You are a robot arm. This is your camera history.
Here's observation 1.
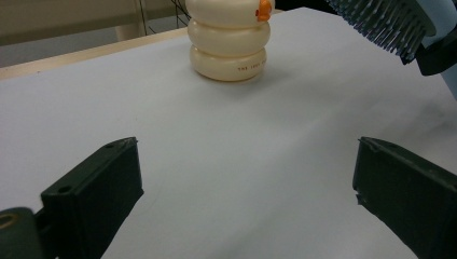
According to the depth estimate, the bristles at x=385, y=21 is 16.4cm from the camera.
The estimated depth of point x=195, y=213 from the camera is 16.4cm.
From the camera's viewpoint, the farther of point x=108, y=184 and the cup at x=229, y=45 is the cup at x=229, y=45.
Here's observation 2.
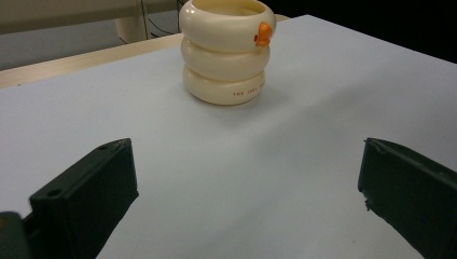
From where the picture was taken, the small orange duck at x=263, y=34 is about 22.4cm away.
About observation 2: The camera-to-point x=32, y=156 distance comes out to 20.7cm.
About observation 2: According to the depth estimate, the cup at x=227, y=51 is 23.1cm from the camera.
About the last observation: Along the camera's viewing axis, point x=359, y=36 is 49.1cm out.
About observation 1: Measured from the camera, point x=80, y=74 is 30.5cm away.
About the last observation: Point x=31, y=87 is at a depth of 28.3cm.
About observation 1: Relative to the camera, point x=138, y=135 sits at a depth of 22.2cm.
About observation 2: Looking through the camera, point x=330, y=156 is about 23.6cm away.
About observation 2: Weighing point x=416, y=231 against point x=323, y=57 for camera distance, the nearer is point x=416, y=231.
